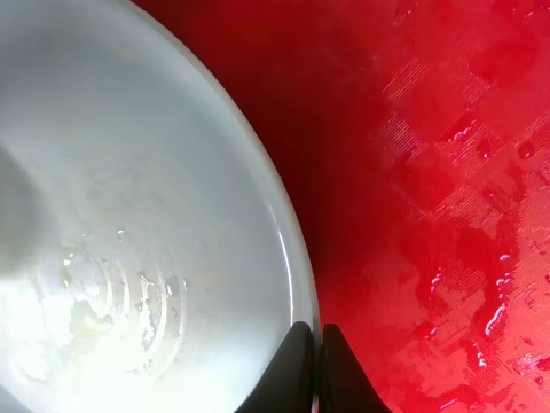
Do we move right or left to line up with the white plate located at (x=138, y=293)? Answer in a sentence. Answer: Relative to the end effector, the white plate located at (x=138, y=293) falls on the left.
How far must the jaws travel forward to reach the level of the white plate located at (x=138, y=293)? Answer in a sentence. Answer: Along where the gripper points, the separation between its tips and the white plate located at (x=138, y=293) is 0.026 metres.
